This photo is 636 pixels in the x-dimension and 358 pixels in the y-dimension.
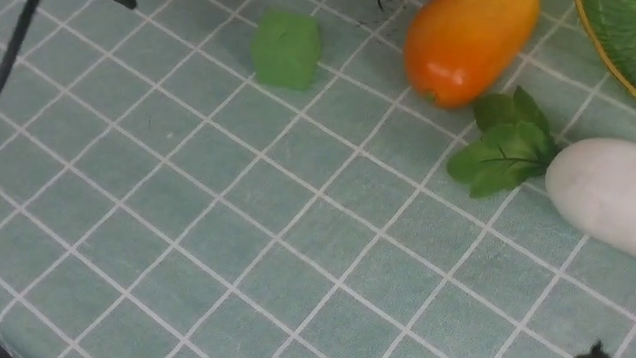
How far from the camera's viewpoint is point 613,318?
0.413 metres

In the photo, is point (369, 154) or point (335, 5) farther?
point (335, 5)

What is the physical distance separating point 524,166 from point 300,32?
0.544 ft

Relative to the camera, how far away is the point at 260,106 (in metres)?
0.515

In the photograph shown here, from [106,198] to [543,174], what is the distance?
26.9 centimetres

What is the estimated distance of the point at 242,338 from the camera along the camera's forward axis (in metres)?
0.429

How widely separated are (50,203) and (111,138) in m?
0.058

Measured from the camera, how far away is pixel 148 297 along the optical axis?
44.8 cm

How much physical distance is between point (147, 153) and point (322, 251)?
0.137 meters

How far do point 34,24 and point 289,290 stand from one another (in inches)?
11.49

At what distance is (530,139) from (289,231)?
0.150 metres

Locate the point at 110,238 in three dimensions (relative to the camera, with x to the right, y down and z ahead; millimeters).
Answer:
(-126, 36, 472)

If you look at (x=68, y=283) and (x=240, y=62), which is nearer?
(x=68, y=283)

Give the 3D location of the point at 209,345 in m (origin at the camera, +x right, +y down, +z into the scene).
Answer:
(-0.060, 0.093, 0.428)

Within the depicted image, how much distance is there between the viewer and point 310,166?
19.12 inches

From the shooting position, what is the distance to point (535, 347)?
40.9 cm

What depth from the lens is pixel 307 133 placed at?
0.500 m

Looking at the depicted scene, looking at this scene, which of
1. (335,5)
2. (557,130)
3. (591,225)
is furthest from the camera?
(335,5)

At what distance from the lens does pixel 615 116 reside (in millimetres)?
481

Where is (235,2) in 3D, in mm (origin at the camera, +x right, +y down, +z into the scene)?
(-59, -126, 567)

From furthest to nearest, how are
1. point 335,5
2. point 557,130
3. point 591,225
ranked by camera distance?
point 335,5 → point 557,130 → point 591,225

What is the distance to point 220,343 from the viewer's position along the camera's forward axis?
428 millimetres

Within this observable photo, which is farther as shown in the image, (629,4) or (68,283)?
(629,4)
